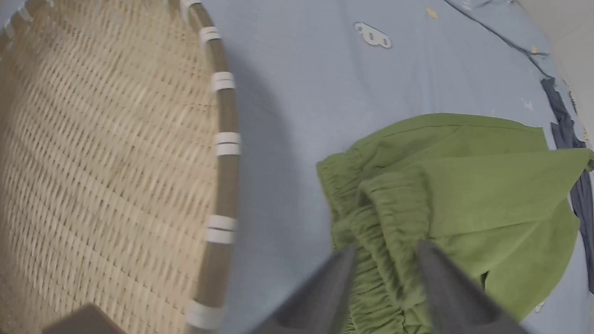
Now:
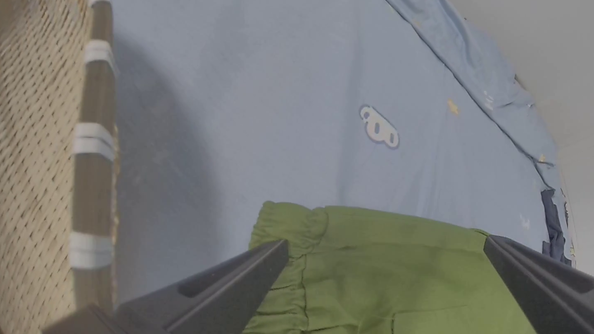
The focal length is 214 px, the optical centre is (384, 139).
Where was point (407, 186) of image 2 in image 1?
[408, 74]
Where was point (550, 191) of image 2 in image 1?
[550, 80]
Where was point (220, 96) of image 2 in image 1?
[250, 39]
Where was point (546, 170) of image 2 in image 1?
[541, 60]
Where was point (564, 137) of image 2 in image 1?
[556, 30]
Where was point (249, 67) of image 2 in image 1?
[261, 16]
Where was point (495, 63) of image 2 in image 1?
out of view
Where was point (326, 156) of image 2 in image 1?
[341, 61]
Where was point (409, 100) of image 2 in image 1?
[391, 13]
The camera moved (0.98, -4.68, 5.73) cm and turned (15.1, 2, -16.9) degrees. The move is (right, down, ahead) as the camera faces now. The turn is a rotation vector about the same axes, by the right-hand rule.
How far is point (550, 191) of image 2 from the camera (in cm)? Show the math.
In image 1: (550, 80)
Lens distortion: too large to triangulate
Depth ~ 67.7 cm
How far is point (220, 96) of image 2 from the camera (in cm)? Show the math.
In image 1: (250, 39)
Lens distortion: too large to triangulate
Depth ~ 12.0 cm
